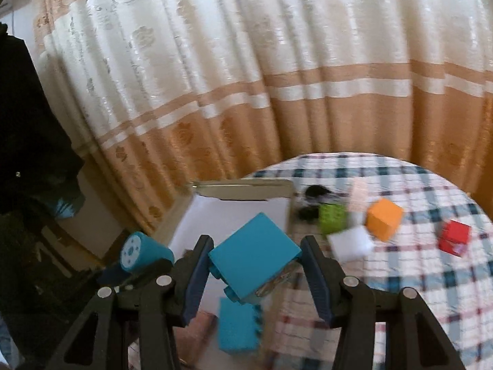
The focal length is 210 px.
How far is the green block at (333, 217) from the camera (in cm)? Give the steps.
Real span: about 4.0 cm
Endpoints: (333, 203), (333, 233)
Span in pixels = 233 - 203 = 30 px
Distance = focal length * real span / span in pixels = 210 * 4.0 / 30 = 28.0 cm
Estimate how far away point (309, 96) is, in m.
0.410
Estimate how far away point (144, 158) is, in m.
0.809
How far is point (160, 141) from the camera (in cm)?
69.0
